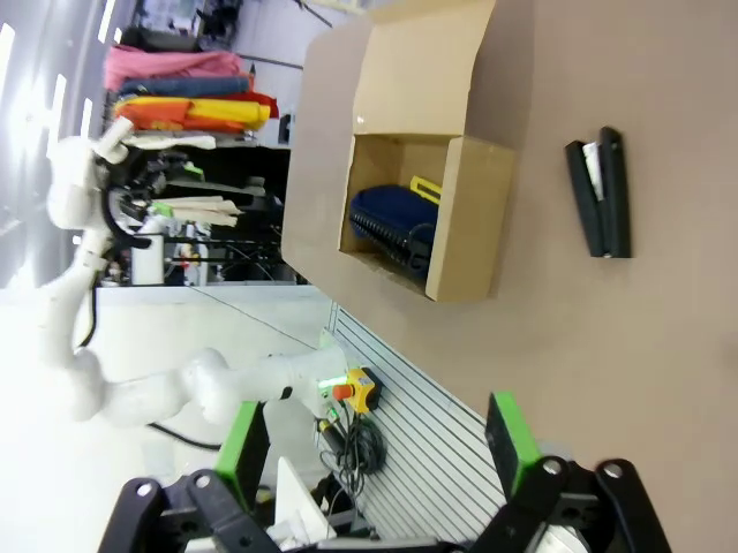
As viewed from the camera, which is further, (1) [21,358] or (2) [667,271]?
(1) [21,358]

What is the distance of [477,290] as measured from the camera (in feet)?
1.601

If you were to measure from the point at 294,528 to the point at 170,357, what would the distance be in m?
1.030

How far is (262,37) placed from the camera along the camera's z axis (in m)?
4.146

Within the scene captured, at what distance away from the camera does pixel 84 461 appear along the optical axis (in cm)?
154.9

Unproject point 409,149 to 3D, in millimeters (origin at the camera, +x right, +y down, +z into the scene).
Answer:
(62, -210, 623)

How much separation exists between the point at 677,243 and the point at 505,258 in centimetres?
20.9

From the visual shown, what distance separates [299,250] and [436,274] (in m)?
0.605

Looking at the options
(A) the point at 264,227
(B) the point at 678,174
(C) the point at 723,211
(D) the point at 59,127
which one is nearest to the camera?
(C) the point at 723,211

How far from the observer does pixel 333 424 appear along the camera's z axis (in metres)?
1.123

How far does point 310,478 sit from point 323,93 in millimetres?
1866

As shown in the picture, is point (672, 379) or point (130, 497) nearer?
point (130, 497)

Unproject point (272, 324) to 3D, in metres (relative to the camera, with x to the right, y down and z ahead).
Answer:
(-0.500, 0.202, 2.112)

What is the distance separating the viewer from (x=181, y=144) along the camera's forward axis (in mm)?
1718

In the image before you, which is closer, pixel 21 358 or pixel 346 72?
pixel 346 72

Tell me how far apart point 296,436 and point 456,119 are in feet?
6.132

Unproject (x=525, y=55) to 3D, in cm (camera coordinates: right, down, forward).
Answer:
(18.3, -27.0, 42.0)

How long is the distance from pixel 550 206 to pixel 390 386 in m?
0.614

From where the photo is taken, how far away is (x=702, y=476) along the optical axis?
256 mm

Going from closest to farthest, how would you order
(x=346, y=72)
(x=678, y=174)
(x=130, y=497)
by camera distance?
1. (x=130, y=497)
2. (x=678, y=174)
3. (x=346, y=72)

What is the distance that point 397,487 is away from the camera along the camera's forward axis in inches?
35.61

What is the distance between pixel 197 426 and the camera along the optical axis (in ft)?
6.107

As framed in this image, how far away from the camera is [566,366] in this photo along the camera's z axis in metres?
0.400
